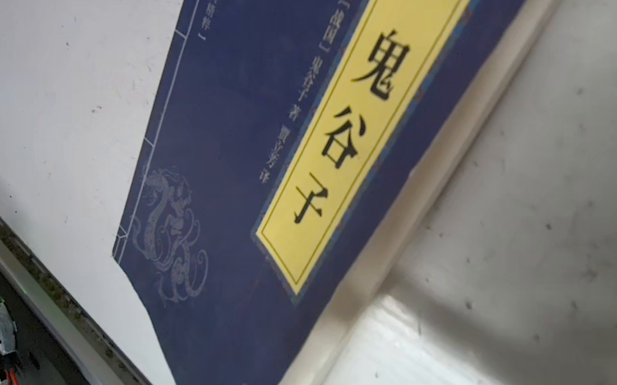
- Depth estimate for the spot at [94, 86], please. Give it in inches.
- 8.5 inches.
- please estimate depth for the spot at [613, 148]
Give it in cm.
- 9.9 centimetres.
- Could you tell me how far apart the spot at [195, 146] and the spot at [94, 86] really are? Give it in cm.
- 8.9 centimetres.
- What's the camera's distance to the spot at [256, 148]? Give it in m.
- 0.146 metres.
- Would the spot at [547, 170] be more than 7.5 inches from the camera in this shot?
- No.
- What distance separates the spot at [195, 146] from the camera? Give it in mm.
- 170 millimetres.
